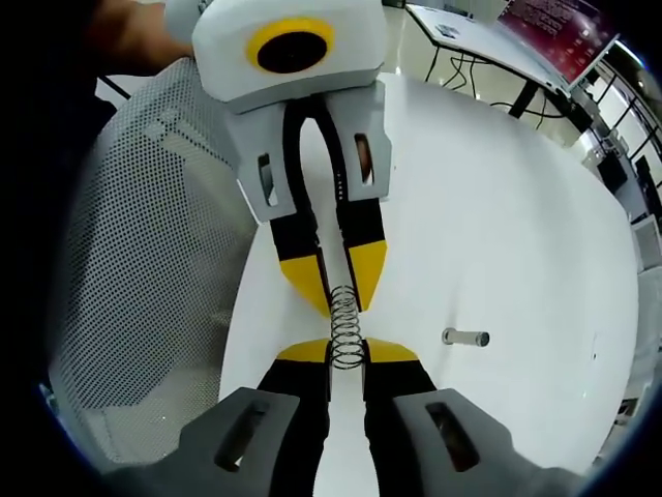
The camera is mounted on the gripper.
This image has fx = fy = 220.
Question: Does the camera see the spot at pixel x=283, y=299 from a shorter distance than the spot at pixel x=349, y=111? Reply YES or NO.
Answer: NO

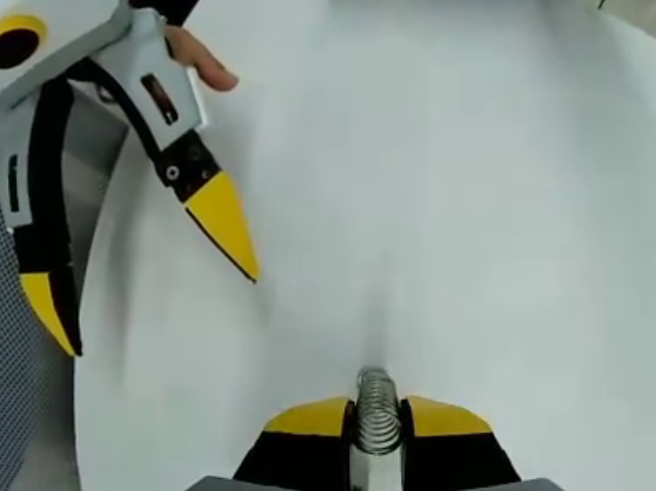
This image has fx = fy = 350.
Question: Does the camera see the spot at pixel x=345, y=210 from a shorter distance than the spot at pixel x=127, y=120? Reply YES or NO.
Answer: YES

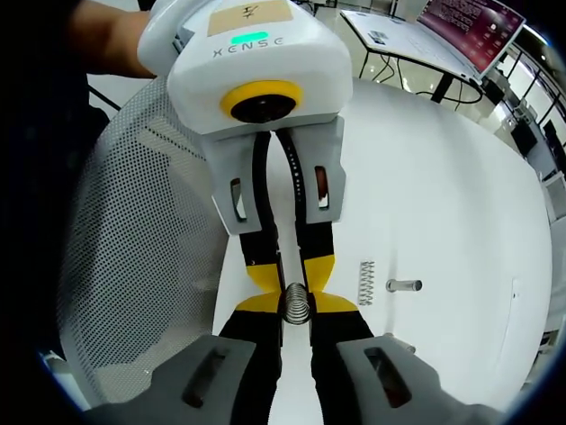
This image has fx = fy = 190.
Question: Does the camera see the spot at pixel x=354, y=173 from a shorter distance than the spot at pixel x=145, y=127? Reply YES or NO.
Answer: NO

